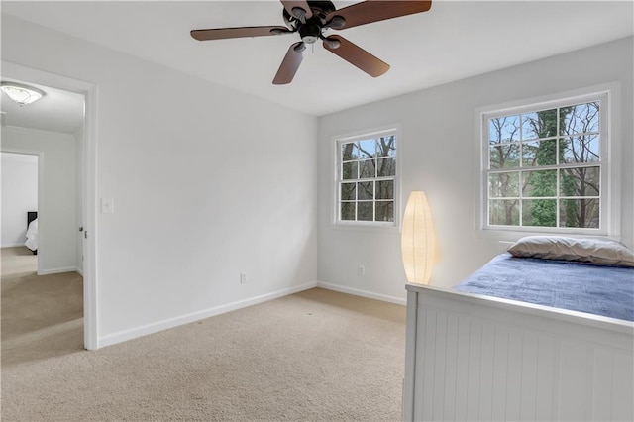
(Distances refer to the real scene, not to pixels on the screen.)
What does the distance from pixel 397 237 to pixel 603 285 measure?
86.0 inches

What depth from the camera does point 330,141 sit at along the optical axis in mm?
4379

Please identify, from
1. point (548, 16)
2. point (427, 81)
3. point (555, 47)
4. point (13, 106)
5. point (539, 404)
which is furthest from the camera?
point (13, 106)

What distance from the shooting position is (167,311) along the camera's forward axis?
294cm

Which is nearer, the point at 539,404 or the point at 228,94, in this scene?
the point at 539,404

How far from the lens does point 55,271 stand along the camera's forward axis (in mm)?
5191

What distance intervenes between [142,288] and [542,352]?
9.58 ft

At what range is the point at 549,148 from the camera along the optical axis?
2.83m

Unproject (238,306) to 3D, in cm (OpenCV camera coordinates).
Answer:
(-89, 108, 349)

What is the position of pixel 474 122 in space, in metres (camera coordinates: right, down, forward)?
(1.58, -0.89, 3.13)

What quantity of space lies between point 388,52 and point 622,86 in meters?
1.83

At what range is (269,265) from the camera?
387cm

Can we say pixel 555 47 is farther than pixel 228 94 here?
No

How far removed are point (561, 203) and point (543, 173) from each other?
304 mm

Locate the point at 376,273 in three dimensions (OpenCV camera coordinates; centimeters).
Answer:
(75, 78, 386)

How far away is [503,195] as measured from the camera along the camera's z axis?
306 cm

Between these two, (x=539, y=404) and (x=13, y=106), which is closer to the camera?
(x=539, y=404)

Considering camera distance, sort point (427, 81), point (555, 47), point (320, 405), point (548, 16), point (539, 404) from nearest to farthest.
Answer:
point (539, 404) → point (320, 405) → point (548, 16) → point (555, 47) → point (427, 81)

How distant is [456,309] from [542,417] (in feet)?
1.32

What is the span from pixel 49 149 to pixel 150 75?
12.4 ft

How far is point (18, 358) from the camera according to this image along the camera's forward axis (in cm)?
232

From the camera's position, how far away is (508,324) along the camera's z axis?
1084 millimetres

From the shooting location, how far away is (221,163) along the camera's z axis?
336 cm
